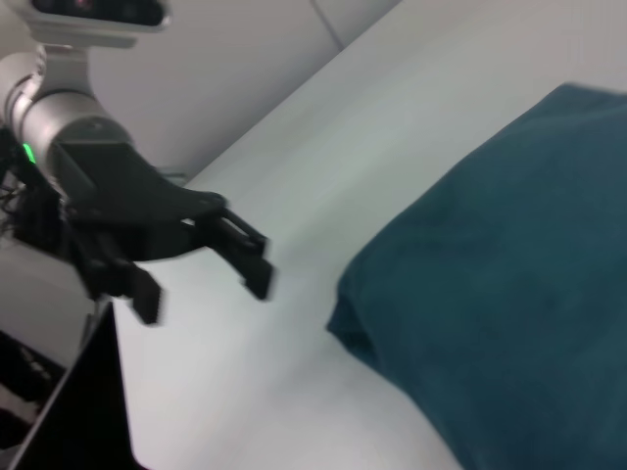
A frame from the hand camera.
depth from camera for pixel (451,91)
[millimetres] around 553 millimetres
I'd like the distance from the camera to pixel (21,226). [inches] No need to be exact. around 64 inches
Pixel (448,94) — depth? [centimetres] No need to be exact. around 55 centimetres
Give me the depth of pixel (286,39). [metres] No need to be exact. around 0.81 metres
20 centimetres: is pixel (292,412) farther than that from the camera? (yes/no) yes
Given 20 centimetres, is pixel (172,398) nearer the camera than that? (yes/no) no
